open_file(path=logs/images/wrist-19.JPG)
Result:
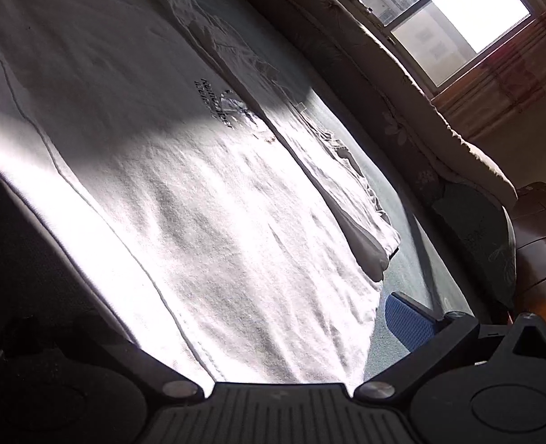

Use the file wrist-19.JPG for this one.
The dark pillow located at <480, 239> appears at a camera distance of 92.2 cm.
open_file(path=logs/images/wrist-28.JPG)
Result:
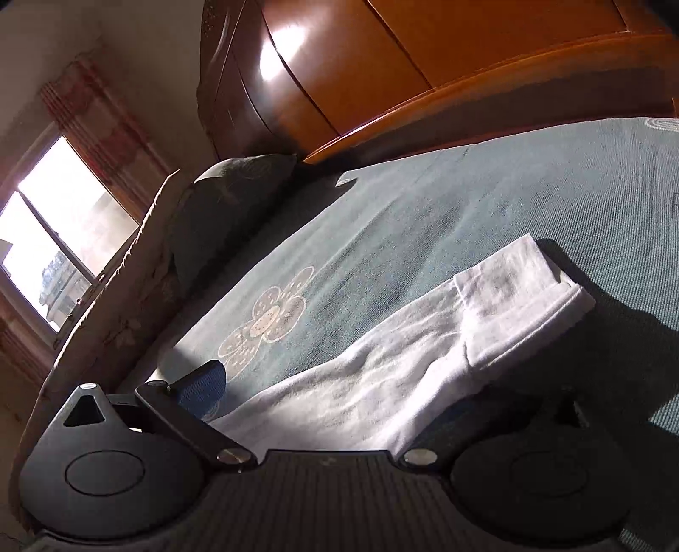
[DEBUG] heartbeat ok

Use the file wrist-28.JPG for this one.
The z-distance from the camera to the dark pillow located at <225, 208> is 73.0 cm.
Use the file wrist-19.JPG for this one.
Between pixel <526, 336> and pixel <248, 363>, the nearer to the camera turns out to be pixel <526, 336>.
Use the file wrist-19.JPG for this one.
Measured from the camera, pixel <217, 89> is 33.6 cm away.
